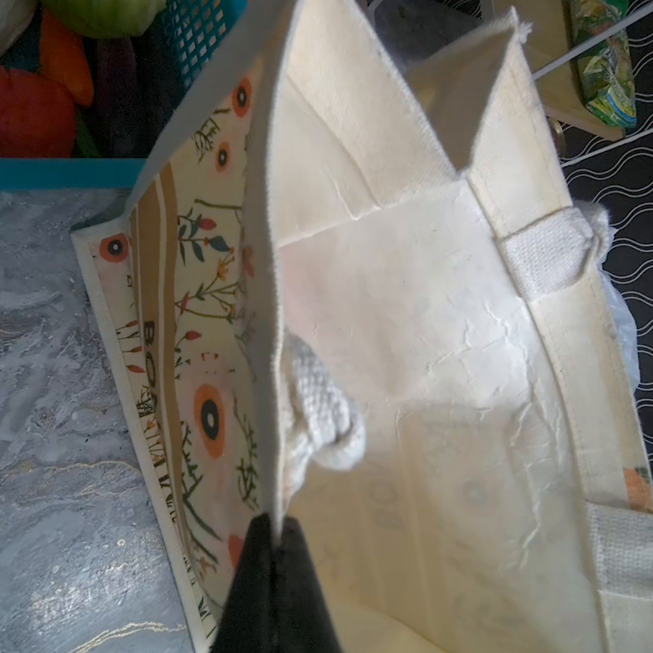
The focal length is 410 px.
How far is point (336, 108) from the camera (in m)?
0.13
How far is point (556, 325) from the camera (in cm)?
21.3
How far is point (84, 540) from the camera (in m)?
0.31
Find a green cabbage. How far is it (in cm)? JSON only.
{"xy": [106, 5], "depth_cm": 27.1}
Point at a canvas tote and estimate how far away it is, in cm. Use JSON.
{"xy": [352, 208], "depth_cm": 18.3}
